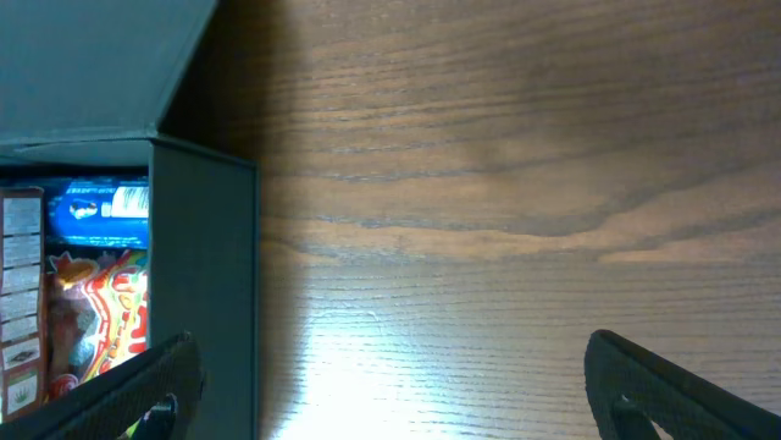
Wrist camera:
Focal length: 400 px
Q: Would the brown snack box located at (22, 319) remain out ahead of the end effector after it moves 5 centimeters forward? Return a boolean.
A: True
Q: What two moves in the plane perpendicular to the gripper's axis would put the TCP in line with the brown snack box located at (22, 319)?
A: In the end effector's frame, pointing the fingers straight at the brown snack box located at (22, 319) calls for a shift of 0.199 meters to the left and 0.068 meters down.
